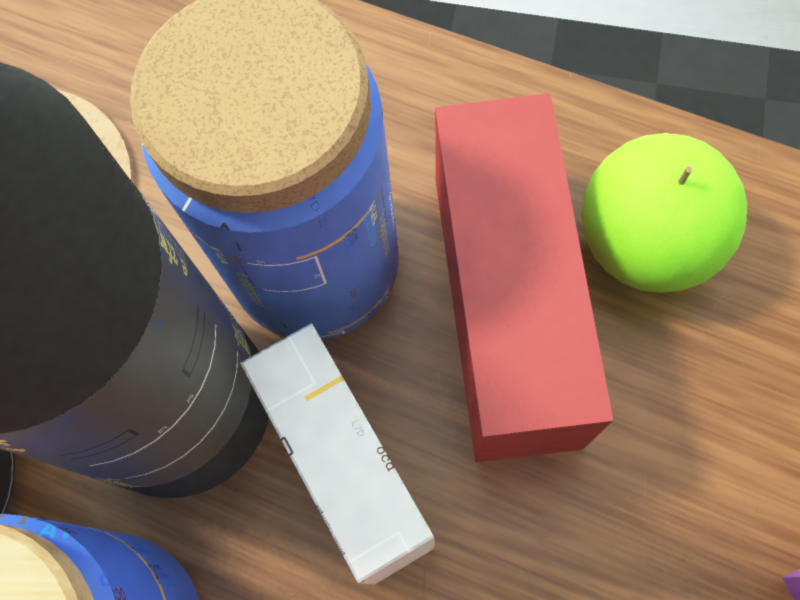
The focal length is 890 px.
The z-distance from the camera to the block at column 517, row 280 is 11.9 in.
The z-distance from the camera to the surface at column 162, row 188 is 10.0 in.
The z-distance from the camera to the jar at column 273, row 157 is 9.2 in.
The z-distance from the camera to the box at column 338, row 457 is 10.7 in.
The z-distance from the camera to the surface at column 19, row 588 is 8.9 in.
The z-distance from the camera to the surface at column 36, row 166 is 6.5 in.
The depth of the surface at column 714, row 175 is 12.6 in.
